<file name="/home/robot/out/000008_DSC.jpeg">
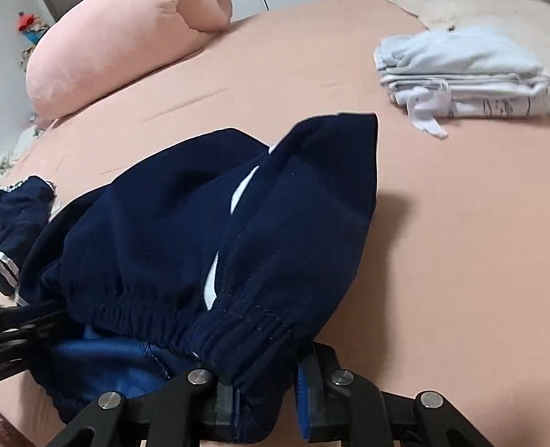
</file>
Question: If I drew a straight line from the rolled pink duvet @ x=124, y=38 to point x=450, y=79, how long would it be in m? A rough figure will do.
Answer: 0.85

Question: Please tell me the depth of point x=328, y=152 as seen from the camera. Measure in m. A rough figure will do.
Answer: 0.14

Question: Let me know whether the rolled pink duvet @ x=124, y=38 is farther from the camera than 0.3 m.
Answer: yes

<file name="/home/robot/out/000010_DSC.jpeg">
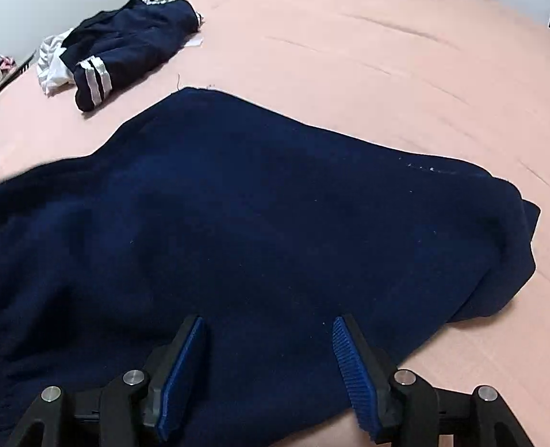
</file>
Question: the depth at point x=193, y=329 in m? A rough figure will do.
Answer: 0.10

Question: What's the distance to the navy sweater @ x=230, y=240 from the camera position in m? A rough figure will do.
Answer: 0.14

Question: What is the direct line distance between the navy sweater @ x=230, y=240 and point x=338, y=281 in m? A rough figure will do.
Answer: 0.05

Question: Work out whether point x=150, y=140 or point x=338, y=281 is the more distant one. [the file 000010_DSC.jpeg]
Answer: point x=150, y=140

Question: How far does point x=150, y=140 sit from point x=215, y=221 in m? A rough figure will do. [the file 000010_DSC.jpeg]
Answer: 0.09

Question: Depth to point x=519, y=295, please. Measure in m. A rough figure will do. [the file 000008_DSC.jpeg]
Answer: 0.12

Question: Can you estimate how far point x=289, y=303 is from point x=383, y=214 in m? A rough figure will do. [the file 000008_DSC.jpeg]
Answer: 0.11

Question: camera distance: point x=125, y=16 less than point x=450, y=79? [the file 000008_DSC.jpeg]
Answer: no

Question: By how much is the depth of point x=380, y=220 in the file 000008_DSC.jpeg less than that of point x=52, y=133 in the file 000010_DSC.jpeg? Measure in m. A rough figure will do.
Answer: 0.09

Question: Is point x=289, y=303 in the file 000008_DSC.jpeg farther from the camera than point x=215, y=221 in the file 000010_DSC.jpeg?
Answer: no

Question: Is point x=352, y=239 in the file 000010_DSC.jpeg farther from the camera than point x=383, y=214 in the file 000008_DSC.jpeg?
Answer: no

